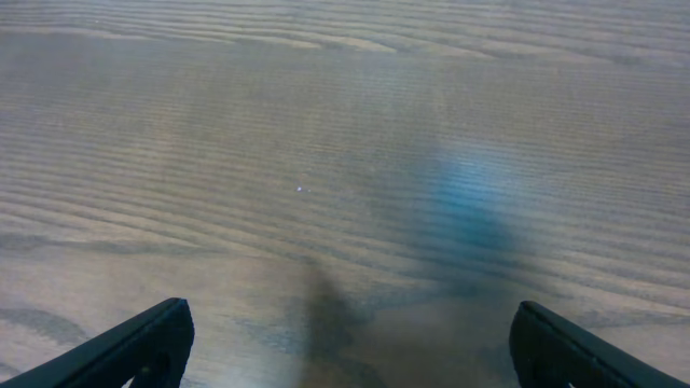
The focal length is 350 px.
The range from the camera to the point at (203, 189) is 22.6cm.
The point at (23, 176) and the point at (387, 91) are 26.5cm apart.
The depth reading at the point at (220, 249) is 20.4cm.
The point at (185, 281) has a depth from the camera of 19.6cm.
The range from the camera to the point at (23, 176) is 24.3cm.
